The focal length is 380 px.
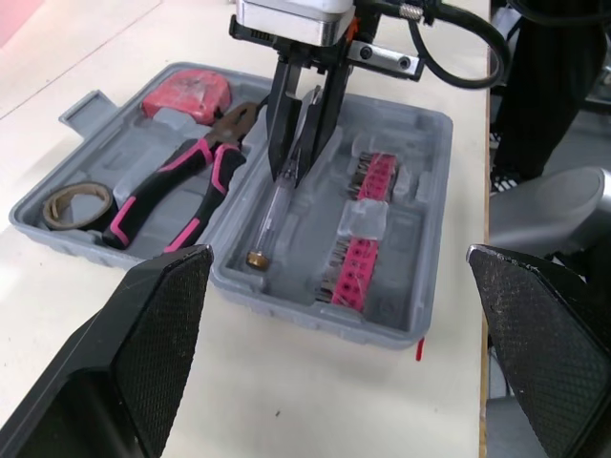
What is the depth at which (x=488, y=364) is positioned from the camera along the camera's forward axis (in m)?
0.20

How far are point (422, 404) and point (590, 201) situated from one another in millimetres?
271

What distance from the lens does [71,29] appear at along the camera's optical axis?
411 millimetres

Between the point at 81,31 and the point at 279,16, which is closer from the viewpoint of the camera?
the point at 279,16

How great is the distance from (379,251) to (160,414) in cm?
17.5

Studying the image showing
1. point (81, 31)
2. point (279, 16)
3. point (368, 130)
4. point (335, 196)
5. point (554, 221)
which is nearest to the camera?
point (279, 16)

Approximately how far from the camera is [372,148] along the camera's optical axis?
27.5cm

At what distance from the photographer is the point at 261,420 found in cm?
17.5

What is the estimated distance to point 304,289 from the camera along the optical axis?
0.21 metres

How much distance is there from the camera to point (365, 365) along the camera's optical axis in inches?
7.59

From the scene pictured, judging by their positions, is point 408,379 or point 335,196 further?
point 335,196

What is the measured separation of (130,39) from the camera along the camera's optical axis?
1.311 feet

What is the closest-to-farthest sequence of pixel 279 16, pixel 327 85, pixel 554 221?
pixel 279 16, pixel 327 85, pixel 554 221

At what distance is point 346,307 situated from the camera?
193 millimetres

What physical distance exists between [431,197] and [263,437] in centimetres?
17.3

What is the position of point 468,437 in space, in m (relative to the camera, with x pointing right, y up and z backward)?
(0.077, -0.099, -0.176)

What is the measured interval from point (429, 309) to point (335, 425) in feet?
0.24

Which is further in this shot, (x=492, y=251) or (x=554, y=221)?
(x=554, y=221)

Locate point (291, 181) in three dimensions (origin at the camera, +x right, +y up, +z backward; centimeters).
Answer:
(-0.9, 3.0, -24.0)

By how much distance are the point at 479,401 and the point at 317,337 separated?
87 millimetres

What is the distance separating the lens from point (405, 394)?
0.609 feet

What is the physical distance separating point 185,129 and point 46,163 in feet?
0.34

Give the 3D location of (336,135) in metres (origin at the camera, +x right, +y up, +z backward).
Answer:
(0.023, 0.072, -0.286)
